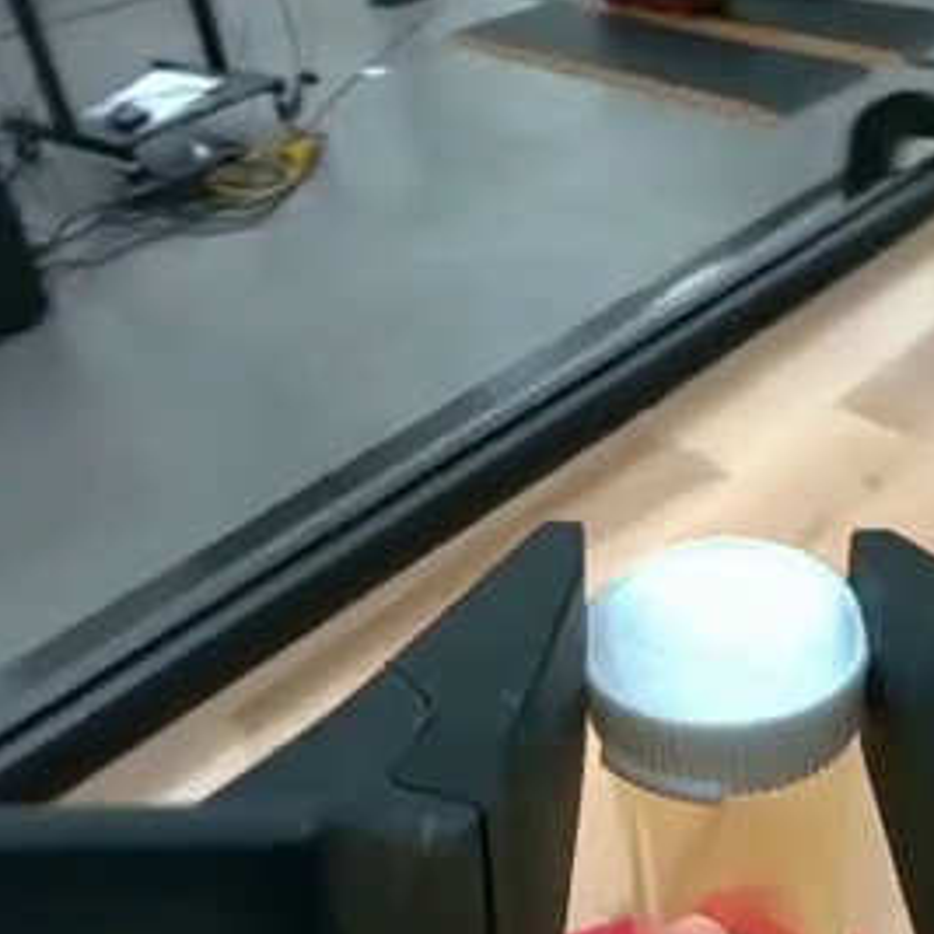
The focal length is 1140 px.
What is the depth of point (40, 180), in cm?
289.8
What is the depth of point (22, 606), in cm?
161.5
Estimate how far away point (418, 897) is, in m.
0.051
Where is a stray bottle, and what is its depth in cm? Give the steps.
Location: (722, 627)
Opposite edges: (606, 767), (858, 767)
Size in the image = 858 - 606 = 252 px
Actual size ≈ 2.1 cm
Depth = focal length · actual size / size in the image = 1140 · 2.1 / 252 = 9.5 cm
